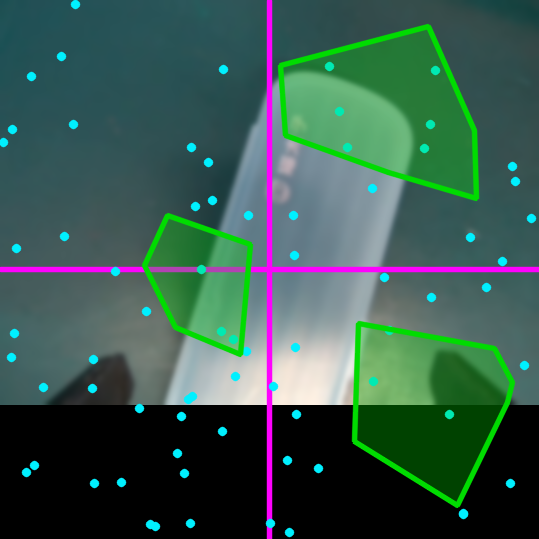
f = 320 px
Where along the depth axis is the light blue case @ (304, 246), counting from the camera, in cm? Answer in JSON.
{"value_cm": 15.4}
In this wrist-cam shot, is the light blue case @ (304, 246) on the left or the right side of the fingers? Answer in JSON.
{"value": "right"}
